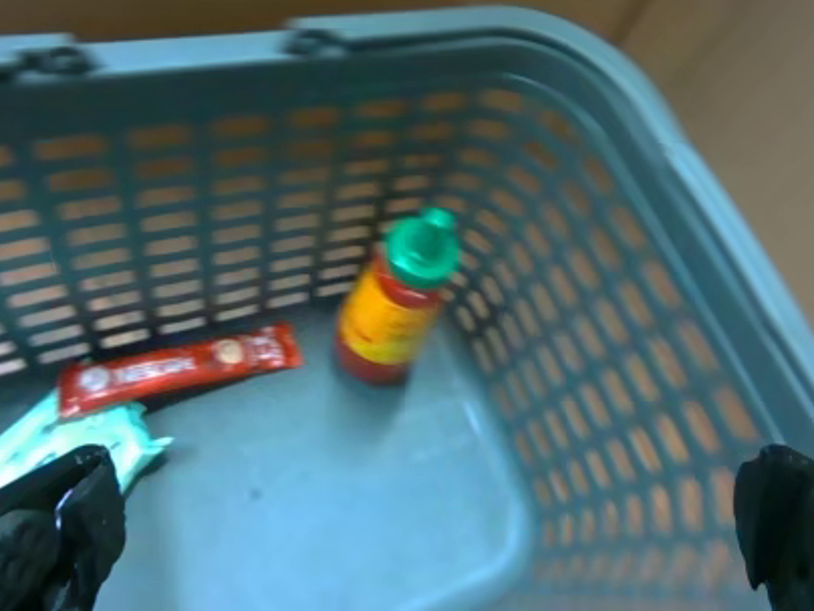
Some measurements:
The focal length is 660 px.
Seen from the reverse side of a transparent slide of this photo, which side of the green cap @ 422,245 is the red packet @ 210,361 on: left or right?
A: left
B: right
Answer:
B
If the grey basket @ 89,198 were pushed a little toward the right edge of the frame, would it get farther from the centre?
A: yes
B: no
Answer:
B
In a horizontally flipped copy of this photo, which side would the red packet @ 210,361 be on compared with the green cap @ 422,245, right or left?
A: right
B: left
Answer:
A
